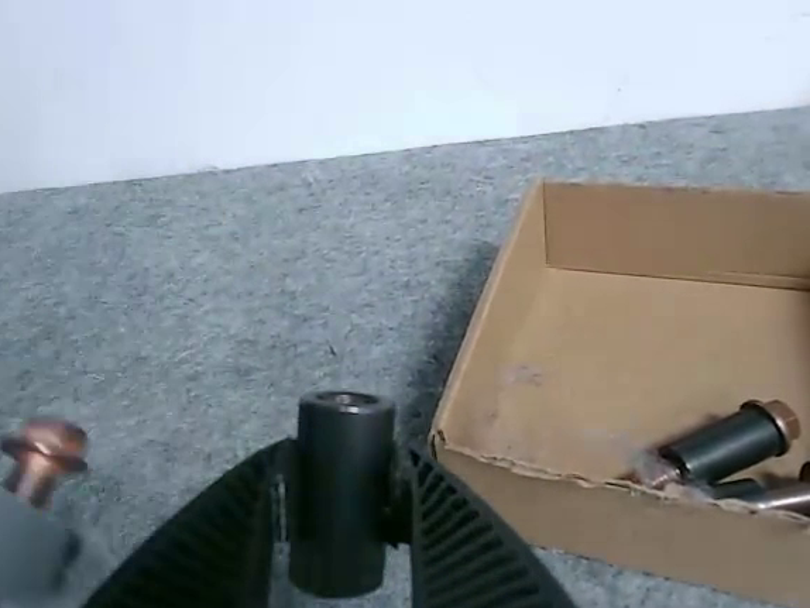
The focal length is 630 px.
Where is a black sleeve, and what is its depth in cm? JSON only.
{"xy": [342, 494], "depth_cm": 11.9}
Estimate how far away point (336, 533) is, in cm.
12.0
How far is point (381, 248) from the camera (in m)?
0.356
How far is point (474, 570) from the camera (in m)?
0.092
